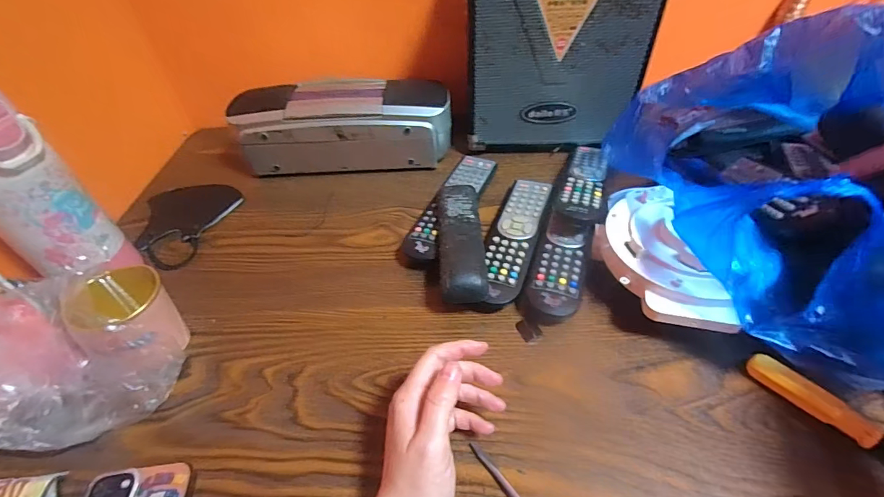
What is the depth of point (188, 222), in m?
0.52
